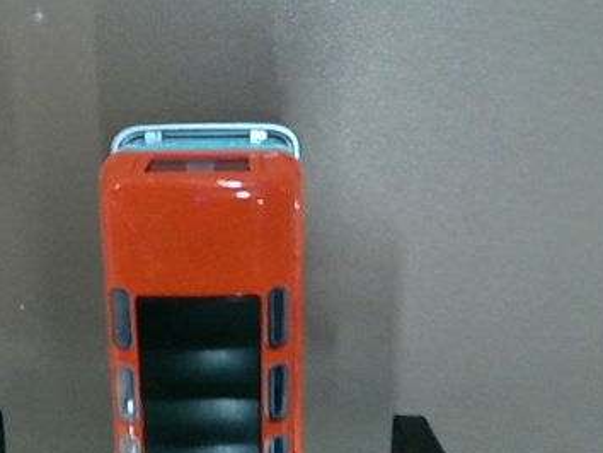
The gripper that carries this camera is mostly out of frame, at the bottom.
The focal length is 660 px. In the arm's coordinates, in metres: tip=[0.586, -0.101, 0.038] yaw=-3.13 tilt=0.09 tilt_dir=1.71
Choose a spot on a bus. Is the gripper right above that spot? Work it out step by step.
Bus: at (205, 395)
Spot straight below the gripper: (204, 431)
Gap right in the picture ≈ 0.001 m
Gap up in the picture ≈ 0.019 m
Picture right, in the arm's axes = (cos(yaw), sin(yaw)) = (cos(-3.13), sin(-3.13)) = (-1.000, -0.012)
Picture up, in the arm's axes = (-sin(yaw), cos(yaw)) = (0.012, -1.000)
Move = gap right × picture right + gap up × picture up = 0.001 × (-1.000, -0.012) + 0.019 × (0.012, -1.000) = (-0.001, -0.019) m
Goal = tip + move = (0.586, -0.101) + (-0.001, -0.019) = (0.585, -0.120) m
Distance to move = √((-0.001)² + (-0.019)²) = 0.019 m
Lined up (within 0.02 m)? 0.019 < 0.02, so yes
